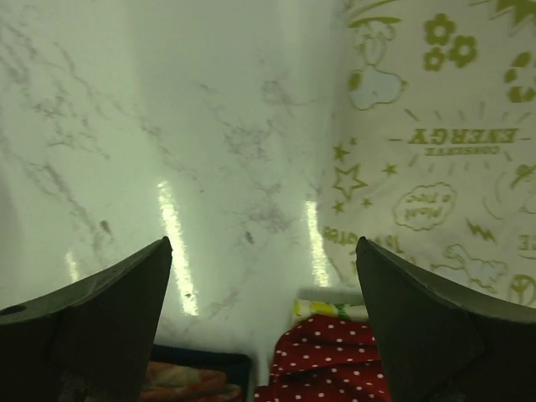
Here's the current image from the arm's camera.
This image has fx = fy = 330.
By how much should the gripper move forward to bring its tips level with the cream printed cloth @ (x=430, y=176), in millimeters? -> 85 millimeters
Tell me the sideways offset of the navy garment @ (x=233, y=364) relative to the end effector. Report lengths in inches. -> 1.1 inches left
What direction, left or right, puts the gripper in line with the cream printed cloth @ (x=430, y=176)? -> Right
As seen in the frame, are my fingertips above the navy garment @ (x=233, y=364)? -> Yes
